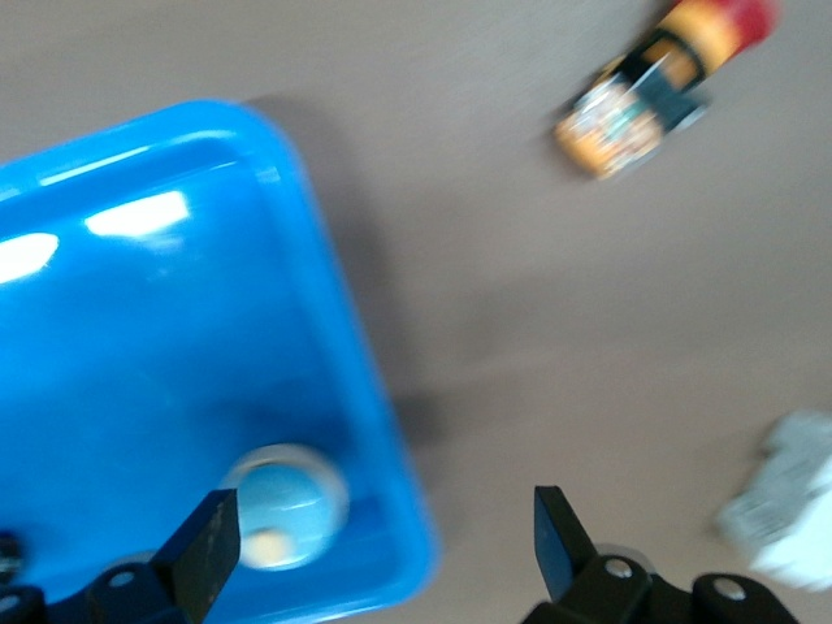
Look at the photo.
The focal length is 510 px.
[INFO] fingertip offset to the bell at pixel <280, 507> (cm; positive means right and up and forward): -5.7, -4.5, 7.9
